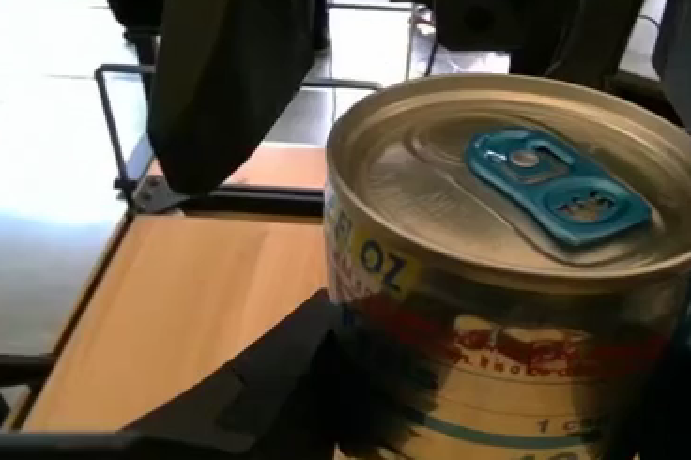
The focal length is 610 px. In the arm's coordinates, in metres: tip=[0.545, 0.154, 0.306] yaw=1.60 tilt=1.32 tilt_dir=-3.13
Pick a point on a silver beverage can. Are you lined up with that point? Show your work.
Silver beverage can: pixel (530, 239)
Where the gripper would land if lowered straight down: (461, 312)
Error right in the image: about 0.003 m
Error up in the image: about -0.019 m (as if seen from straight overhead; perspective puts the point's pixel above the landing spot)
Image right, in the arm's axes = (cos(yaw), sin(yaw)) = (cos(1.60), sin(1.60)) = (-0.029, 1.000)
Image up, in the arm's axes = (-sin(yaw), cos(yaw)) = (-1.000, -0.029)
Move = error right * image right + error up * image up = 0.003 * (-0.029, 1.000) + (-0.019) * (-1.000, -0.029) = (0.019, 0.004) m
Target = tip + move = (0.545, 0.154) + (0.019, 0.004) = (0.564, 0.158) m
Distance to move = sqrt(0.019^2 + 0.004^2) = 0.019 m
Lined up (within 0.02 m)? 0.019 < 0.02, so yes
